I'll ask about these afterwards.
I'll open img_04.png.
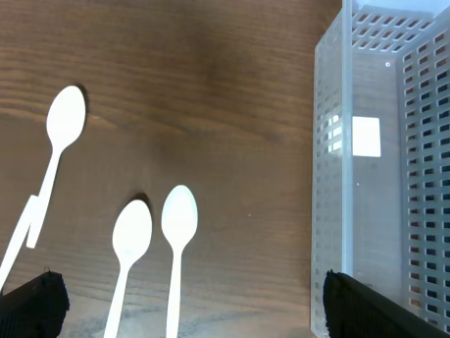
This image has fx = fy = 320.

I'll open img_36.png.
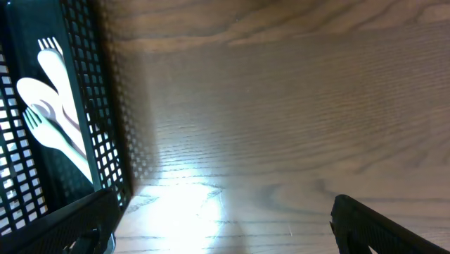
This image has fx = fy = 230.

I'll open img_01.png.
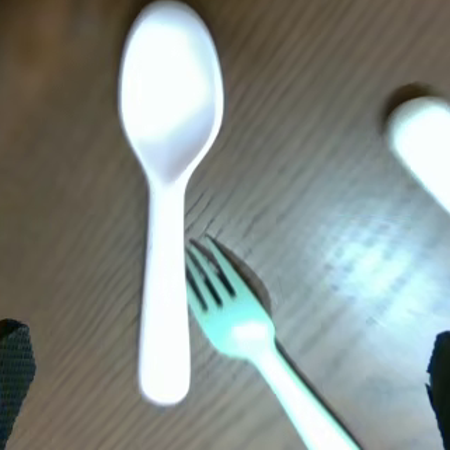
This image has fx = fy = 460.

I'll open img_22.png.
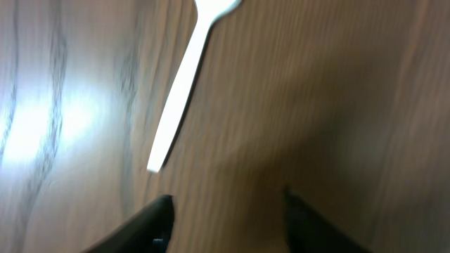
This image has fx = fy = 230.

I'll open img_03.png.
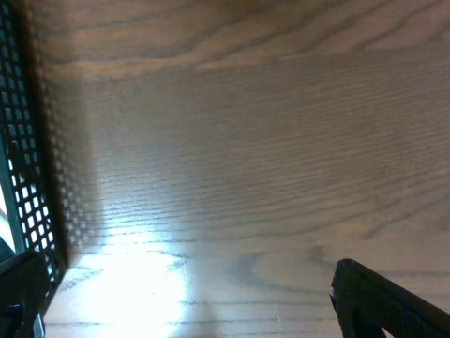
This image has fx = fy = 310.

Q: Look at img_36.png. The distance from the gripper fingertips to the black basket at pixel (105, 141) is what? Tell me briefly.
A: The gap is 0.196 meters.
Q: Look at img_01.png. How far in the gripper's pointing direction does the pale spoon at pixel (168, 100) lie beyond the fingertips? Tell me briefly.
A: Something like 0.067 meters.
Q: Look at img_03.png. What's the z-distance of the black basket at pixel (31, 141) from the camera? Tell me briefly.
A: Somewhere near 0.257 meters.
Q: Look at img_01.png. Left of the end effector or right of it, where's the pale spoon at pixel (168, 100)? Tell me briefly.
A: Left, judging by the image.
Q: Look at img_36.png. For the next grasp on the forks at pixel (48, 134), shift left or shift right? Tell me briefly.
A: My answer: left.
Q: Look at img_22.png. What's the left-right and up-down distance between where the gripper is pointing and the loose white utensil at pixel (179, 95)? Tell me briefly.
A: Shift 0.030 meters left and 0.025 meters up.
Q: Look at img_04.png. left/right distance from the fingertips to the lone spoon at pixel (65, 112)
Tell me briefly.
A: 0.131 meters left, more or less.
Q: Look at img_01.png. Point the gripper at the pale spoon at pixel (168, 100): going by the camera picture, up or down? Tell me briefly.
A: Go up to aim at the pale spoon at pixel (168, 100).
